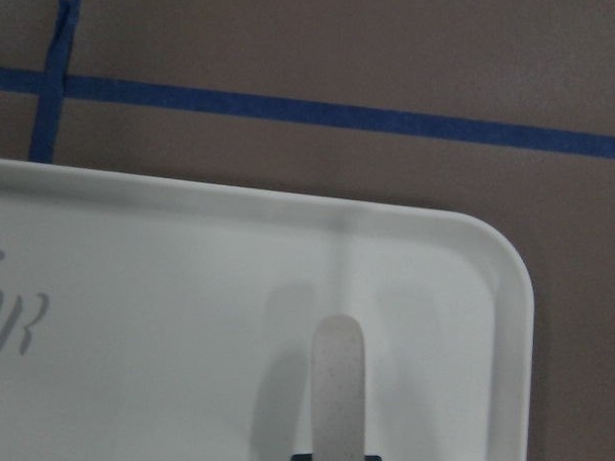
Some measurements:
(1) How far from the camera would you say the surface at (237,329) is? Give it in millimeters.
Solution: 183 mm
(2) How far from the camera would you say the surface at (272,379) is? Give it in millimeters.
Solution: 181 mm
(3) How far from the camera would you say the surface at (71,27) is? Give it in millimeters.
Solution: 199 mm
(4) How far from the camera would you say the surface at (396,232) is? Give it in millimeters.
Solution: 188 mm
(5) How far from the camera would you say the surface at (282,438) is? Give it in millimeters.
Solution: 178 mm
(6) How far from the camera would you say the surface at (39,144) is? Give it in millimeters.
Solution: 192 mm
